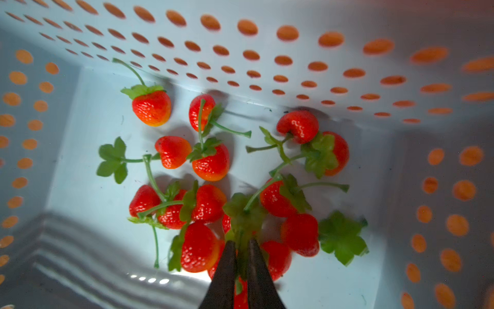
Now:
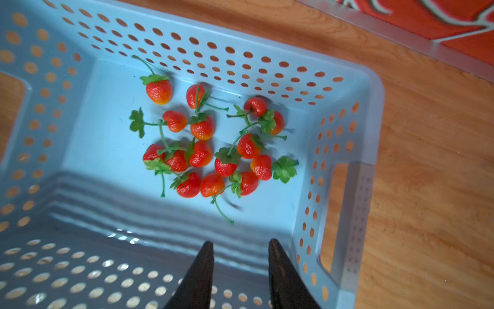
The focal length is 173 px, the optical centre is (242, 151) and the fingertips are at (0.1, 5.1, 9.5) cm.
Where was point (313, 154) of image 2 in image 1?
[413, 219]
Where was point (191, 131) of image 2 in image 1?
[193, 169]
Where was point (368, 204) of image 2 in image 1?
out of view
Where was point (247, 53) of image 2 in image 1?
[285, 30]
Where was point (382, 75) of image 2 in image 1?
out of view
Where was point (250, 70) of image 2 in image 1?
[290, 66]
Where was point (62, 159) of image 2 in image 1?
[45, 198]
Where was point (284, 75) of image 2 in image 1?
[363, 72]
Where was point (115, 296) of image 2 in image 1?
out of view
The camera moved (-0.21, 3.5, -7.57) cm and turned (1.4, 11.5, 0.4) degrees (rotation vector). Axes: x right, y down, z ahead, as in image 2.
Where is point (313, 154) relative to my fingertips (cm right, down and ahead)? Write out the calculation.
In image 1: (413, 219)
Lens distortion: small
Without the rotation = (413, 219) rotated by (-1.4, -11.5, -0.4) degrees = (357, 212)
Shift in y = 212 - 154 = 58 px
Pixels from centre = 212 - 151 = 61 px
Depth = (focal length * move down - pixels from centre * move ahead) / shift = (173 * 3.5 - 61 * (-7.57)) / 58 = (605.5 - (-461.77)) / 58 = 1067.27 / 58 = 18.4 cm
Right of the camera = (x - centre x) * depth / focal length = (313 - 242) * 18.4 / 173 = 7.6 cm
Down from the camera = (y - centre y) * depth / focal length = (154 - 151) * 18.4 / 173 = 0.3 cm
From the fingertips = (right, down, depth) - fingertips = (7.6, 0.3, 18.4) - (0.1, 5.1, 9.5) = (7.5, -4.8, 8.9) cm
Is that point where the fingertips would close? no
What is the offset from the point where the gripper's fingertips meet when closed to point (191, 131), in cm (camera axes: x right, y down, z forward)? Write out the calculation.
In image 1: (193, 169)
Lens distortion: small
Without the rotation = (193, 169) rotated by (-1.4, -11.5, -0.4) degrees = (153, 175)
Shift in y = 175 - 131 = 44 px
Pixels from centre = 175 - 151 = 24 px
Depth = (focal length * move down - pixels from centre * move ahead) / shift = (173 * 3.5 - 24 * (-7.57)) / 44 = (605.5 - (-181.68)) / 44 = 787.18 / 44 = 17.9 cm
Right of the camera = (x - centre x) * depth / focal length = (191 - 242) * 17.9 / 173 = -5.3 cm
Down from the camera = (y - centre y) * depth / focal length = (131 - 151) * 17.9 / 173 = -2.1 cm
From the fingertips = (right, down, depth) - fingertips = (-5.3, -2.1, 17.9) - (0.1, 5.1, 9.5) = (-5.4, -7.2, 8.4) cm
Is that point where the fingertips would close? no
